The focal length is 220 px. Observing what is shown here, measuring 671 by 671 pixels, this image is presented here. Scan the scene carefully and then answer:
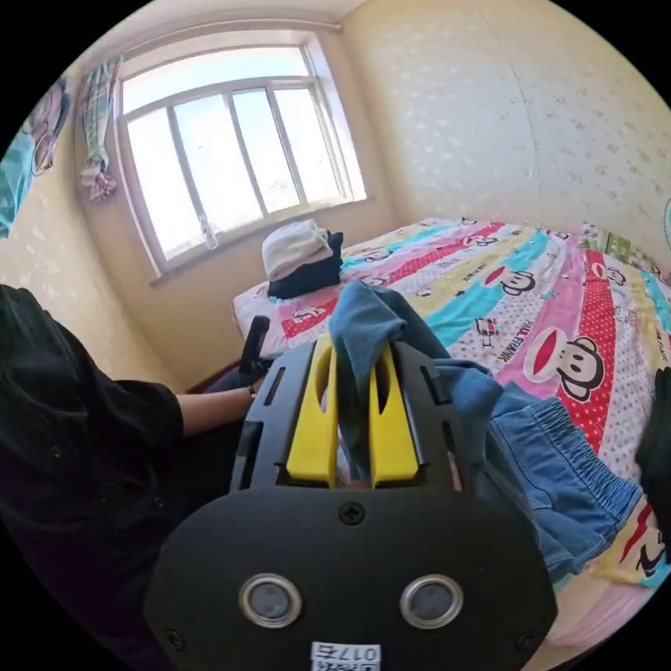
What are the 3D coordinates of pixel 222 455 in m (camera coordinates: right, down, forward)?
(-0.223, 0.226, 0.363)

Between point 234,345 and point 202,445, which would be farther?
point 234,345

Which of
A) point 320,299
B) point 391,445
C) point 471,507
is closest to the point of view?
point 471,507

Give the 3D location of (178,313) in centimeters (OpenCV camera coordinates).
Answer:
(-105.9, -15.7, 128.7)

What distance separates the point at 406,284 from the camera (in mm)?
659

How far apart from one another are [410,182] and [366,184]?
36.4 cm

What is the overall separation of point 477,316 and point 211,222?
5.505 ft

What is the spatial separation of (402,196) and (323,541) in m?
2.126

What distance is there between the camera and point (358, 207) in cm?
166.3

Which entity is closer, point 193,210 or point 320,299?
point 320,299

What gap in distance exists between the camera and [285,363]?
0.097 m

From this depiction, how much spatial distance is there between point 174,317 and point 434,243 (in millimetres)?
1632

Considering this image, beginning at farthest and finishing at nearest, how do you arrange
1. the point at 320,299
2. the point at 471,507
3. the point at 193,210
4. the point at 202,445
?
the point at 193,210, the point at 320,299, the point at 202,445, the point at 471,507

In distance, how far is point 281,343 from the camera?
56.4cm

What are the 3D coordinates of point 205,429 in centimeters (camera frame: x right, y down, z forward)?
(-26.2, 18.3, 37.9)

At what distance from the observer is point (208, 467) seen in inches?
13.14

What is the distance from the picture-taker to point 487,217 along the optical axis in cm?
117.0

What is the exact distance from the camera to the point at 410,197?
1602mm

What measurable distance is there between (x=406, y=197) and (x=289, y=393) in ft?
6.761

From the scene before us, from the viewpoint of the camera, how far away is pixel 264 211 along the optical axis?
147.4 centimetres

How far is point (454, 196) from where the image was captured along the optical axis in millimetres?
1290

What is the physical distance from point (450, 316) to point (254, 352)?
444mm
